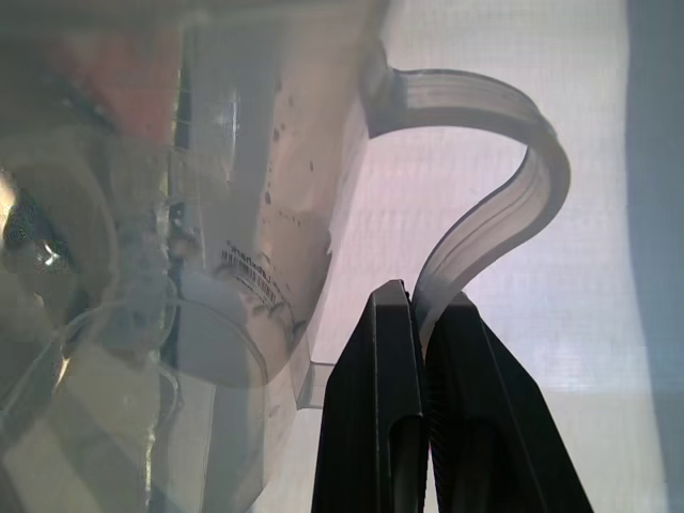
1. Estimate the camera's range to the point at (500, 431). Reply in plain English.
The point at (500, 431) lies at roughly 2.4in from the camera.
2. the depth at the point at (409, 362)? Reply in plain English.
In this image, the depth of the point at (409, 362) is roughly 2.7in.
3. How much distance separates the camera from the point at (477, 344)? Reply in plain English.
The point at (477, 344) appears at a camera distance of 2.8in.
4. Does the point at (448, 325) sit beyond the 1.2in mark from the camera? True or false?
true
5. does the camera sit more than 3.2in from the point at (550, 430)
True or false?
false
